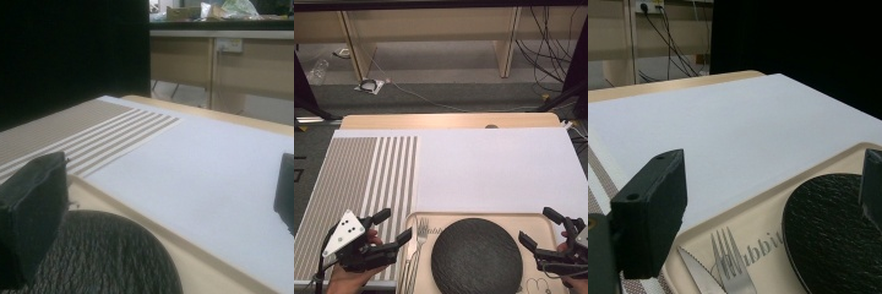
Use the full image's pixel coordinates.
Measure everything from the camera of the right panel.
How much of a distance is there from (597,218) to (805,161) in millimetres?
349

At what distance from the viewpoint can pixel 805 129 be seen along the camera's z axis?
0.473 m

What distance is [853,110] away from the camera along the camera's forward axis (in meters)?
0.574

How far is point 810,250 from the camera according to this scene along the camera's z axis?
232 millimetres

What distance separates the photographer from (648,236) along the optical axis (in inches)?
2.79

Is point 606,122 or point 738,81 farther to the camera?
point 738,81

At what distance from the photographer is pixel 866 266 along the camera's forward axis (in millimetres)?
233

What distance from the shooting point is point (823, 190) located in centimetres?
30.1

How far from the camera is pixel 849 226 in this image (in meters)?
0.271

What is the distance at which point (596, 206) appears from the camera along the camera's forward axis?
0.275 m

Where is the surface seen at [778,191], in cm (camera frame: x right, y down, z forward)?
(5.3, 5.4, 31.8)

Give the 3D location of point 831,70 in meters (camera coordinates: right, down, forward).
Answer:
(0.398, -0.316, 1.072)

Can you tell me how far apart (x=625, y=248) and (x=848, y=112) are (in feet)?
1.873

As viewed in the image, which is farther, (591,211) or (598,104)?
(598,104)

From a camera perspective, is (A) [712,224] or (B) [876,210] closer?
(B) [876,210]

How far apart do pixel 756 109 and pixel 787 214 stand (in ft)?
0.959

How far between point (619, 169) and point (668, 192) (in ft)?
0.881
